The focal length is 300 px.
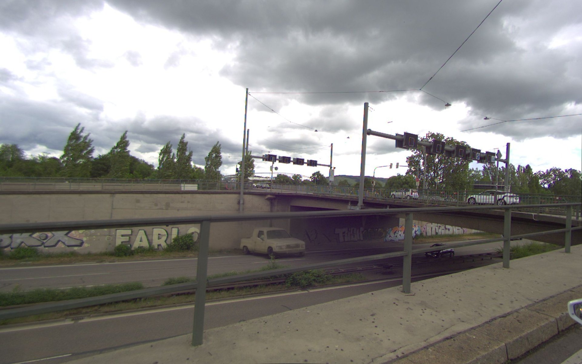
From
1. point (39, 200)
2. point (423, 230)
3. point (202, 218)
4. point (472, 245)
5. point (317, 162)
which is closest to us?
point (39, 200)

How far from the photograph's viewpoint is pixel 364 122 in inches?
989

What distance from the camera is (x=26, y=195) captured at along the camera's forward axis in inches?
1012

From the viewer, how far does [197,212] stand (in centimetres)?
3290

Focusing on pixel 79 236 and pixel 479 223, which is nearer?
pixel 479 223

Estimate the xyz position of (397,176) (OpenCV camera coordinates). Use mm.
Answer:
(26086, -1944, 74765)

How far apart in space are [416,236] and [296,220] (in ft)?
80.5

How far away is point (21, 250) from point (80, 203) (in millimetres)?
5446

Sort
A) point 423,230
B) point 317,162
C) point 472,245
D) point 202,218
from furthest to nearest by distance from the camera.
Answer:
point 317,162, point 423,230, point 472,245, point 202,218

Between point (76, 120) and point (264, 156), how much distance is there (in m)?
28.9

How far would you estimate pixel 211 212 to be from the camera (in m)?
33.6

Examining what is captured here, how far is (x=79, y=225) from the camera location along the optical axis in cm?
2760

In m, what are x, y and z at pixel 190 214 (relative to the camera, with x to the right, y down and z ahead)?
(-11.19, 3.19, 32.57)

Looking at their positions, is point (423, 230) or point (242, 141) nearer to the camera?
point (242, 141)

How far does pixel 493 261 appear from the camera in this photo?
33.8 meters

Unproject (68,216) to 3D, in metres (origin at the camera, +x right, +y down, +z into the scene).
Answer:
(-20.42, 2.85, 27.17)

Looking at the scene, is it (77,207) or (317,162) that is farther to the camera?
(317,162)

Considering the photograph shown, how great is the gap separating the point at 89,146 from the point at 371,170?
4870cm

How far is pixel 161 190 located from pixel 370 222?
100ft

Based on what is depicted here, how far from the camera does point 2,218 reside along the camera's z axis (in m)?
24.9

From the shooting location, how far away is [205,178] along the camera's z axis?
1763 inches

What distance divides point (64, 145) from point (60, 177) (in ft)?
12.6

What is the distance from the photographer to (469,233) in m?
60.3
